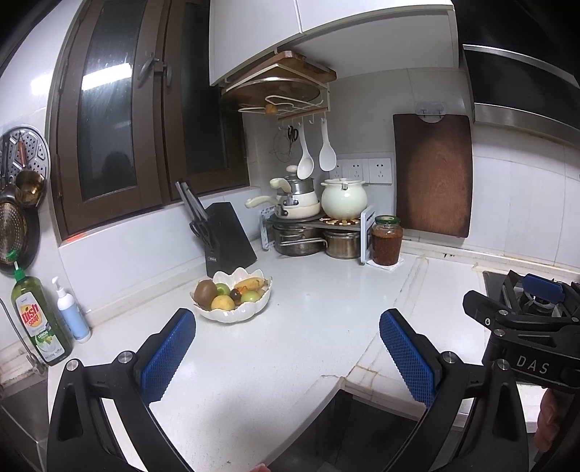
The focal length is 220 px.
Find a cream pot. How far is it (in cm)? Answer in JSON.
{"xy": [343, 200], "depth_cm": 68.0}
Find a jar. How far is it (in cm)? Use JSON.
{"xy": [387, 231], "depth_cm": 61.8}
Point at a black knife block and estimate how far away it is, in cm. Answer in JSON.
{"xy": [232, 251], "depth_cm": 68.9}
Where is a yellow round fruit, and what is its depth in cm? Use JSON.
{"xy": [222, 302], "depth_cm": 45.6}
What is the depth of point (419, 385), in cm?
6.4
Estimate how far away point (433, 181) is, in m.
0.575
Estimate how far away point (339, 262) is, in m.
0.722
